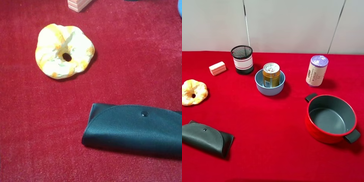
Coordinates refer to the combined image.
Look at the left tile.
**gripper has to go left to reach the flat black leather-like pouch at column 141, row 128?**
no

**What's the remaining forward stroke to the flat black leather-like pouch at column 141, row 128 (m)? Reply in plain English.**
In the pointing direction, the distance still to close between the jaws and the flat black leather-like pouch at column 141, row 128 is 0.183 m.

